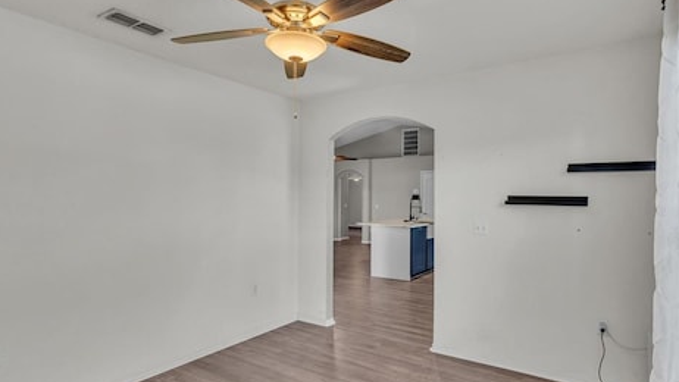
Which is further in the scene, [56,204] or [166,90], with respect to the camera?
[166,90]

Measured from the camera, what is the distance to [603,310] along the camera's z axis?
2900 mm

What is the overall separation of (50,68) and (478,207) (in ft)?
11.2

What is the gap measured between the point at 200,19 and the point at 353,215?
37.4ft

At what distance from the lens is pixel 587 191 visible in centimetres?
299

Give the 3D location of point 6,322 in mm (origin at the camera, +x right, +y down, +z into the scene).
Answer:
(-2077, 827, 2580)

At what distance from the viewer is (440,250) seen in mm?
3684

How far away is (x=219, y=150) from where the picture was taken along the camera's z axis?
3.88 m

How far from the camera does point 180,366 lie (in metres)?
3.48

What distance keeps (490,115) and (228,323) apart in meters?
3.18

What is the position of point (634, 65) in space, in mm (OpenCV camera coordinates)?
(2188, -930, 2808)

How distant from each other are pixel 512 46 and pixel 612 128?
99 cm

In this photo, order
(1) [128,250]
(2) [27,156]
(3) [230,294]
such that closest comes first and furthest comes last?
(2) [27,156], (1) [128,250], (3) [230,294]

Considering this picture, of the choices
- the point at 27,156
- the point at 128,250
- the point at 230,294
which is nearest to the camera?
the point at 27,156

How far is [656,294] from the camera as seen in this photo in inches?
63.8

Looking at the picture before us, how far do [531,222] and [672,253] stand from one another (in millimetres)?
1701

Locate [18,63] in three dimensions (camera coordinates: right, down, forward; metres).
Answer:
(-2.04, -0.81, 2.65)

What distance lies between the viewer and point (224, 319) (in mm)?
3899

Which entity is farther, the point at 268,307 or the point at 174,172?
the point at 268,307

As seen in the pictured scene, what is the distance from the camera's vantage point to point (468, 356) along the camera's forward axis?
350 cm

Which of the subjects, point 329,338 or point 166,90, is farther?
point 329,338

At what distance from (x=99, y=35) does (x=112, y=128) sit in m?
0.66

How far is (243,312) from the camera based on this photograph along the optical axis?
4.10 metres
